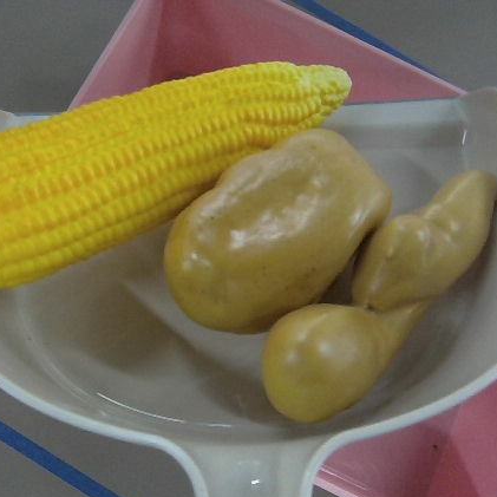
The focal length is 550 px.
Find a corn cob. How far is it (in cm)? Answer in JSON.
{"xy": [36, 197], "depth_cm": 16.3}
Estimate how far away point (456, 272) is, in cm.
19.2
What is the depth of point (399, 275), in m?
0.182
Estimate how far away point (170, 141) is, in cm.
18.3
